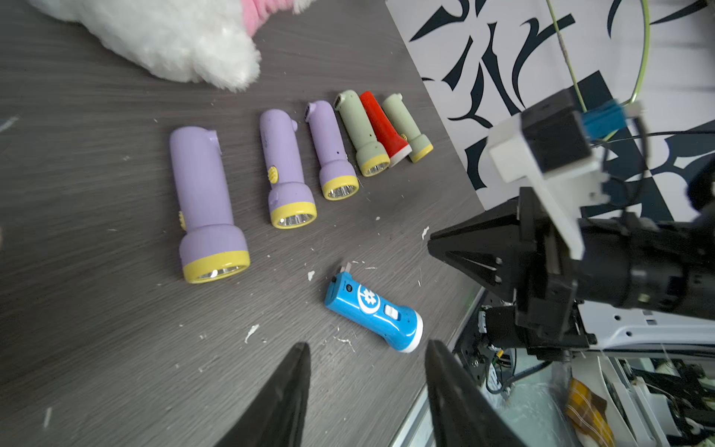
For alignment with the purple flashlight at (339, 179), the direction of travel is left.
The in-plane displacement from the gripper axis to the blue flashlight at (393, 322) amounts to 1.3 inches right and 5.4 inches down.
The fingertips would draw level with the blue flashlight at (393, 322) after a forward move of 5.3 inches.
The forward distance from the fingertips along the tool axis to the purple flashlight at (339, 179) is 8.4 inches.
